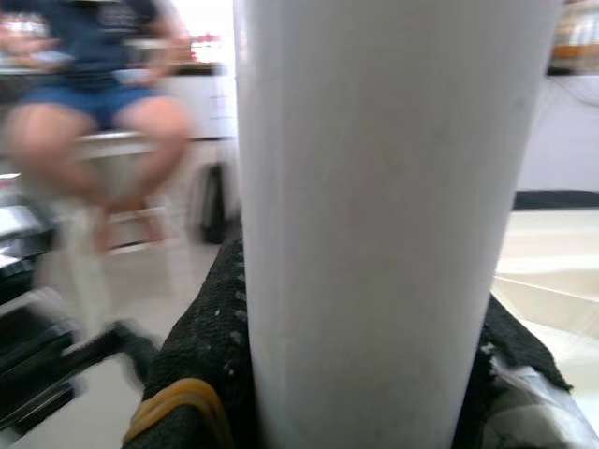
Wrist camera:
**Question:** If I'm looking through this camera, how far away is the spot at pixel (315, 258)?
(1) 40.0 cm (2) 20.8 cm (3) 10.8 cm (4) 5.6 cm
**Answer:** (4) 5.6 cm

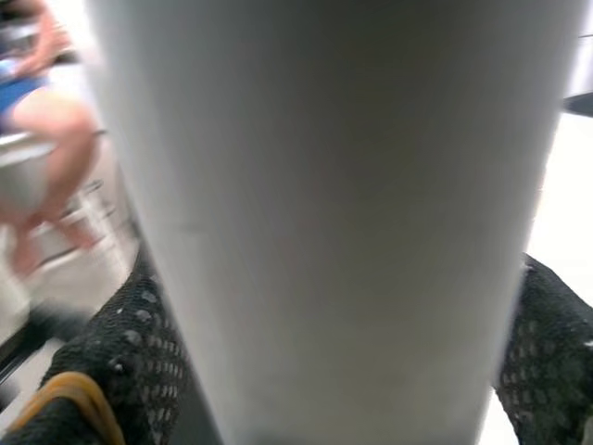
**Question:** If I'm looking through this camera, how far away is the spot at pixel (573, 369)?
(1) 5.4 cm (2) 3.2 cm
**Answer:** (1) 5.4 cm

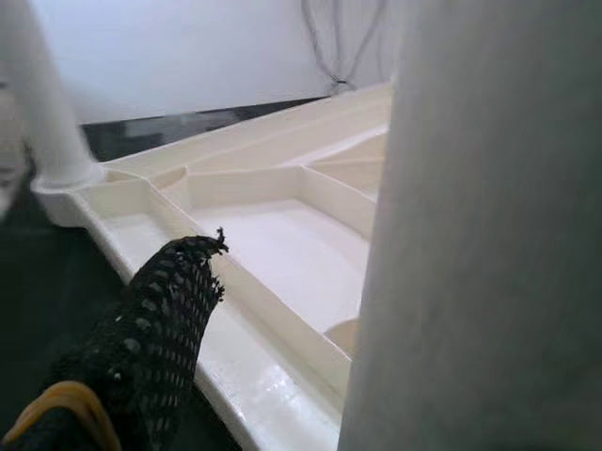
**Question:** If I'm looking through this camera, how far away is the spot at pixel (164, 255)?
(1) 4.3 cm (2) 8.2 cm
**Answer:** (2) 8.2 cm

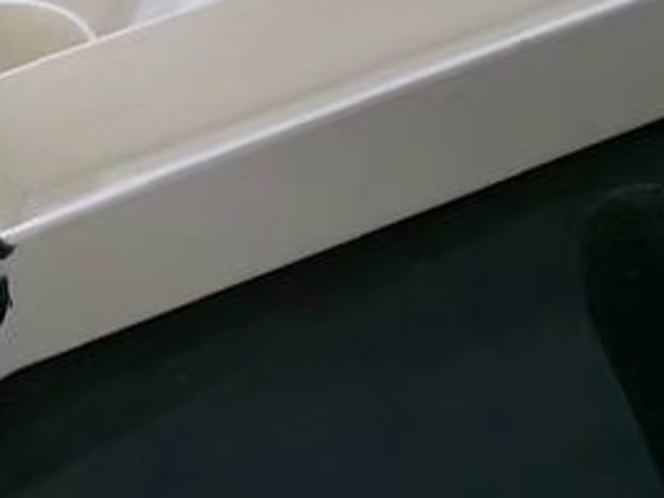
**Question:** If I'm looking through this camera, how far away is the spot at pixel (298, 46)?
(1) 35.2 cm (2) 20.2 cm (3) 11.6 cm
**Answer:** (2) 20.2 cm

